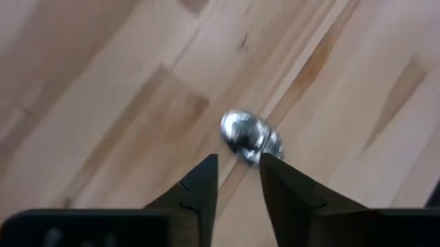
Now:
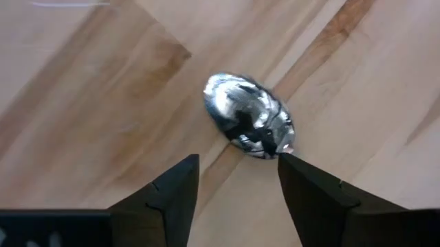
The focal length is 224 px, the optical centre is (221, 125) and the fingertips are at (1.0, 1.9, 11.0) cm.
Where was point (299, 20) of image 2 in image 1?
[281, 70]
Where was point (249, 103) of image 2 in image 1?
[252, 131]
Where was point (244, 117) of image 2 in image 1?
[247, 140]
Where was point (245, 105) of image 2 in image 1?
[249, 133]
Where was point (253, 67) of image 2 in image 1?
[252, 106]
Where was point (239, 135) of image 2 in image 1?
[245, 153]
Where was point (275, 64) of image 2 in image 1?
[266, 102]
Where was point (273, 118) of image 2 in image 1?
[267, 140]
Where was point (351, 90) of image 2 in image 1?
[319, 116]
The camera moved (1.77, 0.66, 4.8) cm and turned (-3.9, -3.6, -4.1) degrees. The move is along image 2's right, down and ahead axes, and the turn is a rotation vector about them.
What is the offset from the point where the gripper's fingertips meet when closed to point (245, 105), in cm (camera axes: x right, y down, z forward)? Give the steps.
Match in image 1: (249, 133)
Lens distortion: small
With the camera's turn undone = (249, 133) rotated by (3.9, 3.6, 4.1) degrees = (263, 120)
Disparity in x = 263 - 245 = 18 px
Pixels from centre = 263 - 221 = 42 px
Depth = (focal length × move right - pixels from centre × move ahead) / disparity = (224 × 1.77 - 42 × 4.8) / 18 = (396.48 - 201.6) / 18 = 194.88 / 18 = 10.8 cm
Right of the camera = (x - centre x) × depth / focal length = (245 - 221) × 10.8 / 224 = 1.2 cm
Down from the camera = (y - centre y) × depth / focal length = (105 - 125) × 10.8 / 224 = -1.0 cm
From the fingertips = (right, down, depth) - fingertips = (1.2, -1.0, 10.8) - (1.0, 1.9, 11.0) = (0.2, -2.9, -0.2) cm
Is that point where the fingertips would close? no
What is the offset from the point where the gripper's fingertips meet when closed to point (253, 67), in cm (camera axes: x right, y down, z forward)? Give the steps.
Match in image 1: (252, 106)
Lens distortion: small
With the camera's turn undone = (252, 106) rotated by (3.9, 3.6, 4.1) degrees = (269, 93)
Disparity in y = 93 - 67 = 26 px
Pixels from centre = 93 - 125 = -32 px
Depth = (focal length × move down - pixels from centre × move ahead) / disparity = (224 × 0.66 - (-32) × 4.8) / 26 = (147.84 - (-153.6)) / 26 = 301.44 / 26 = 11.6 cm
Right of the camera = (x - centre x) × depth / focal length = (253 - 221) × 11.6 / 224 = 1.7 cm
Down from the camera = (y - centre y) × depth / focal length = (67 - 125) × 11.6 / 224 = -3.0 cm
From the fingertips = (right, down, depth) - fingertips = (1.7, -3.0, 11.6) - (1.0, 1.9, 11.0) = (0.7, -4.9, 0.6) cm
Is that point where the fingertips would close? no
